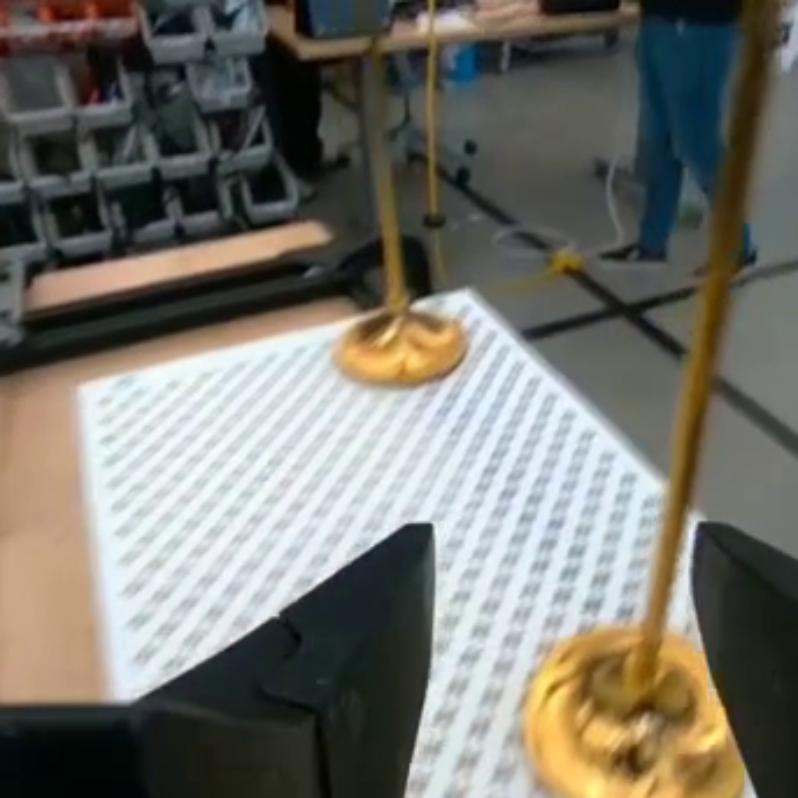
Before approaching the gold candlestick at (631, 747), how far must I move horizontally and vertically to be lined up in inches? Tell me briefly. 1.1 inches to the right and 3.9 inches down.
Tool tip moves 4 inches along its heading. Still short of the gold candlestick at (631, 747) afterwards? Reply YES or NO. NO
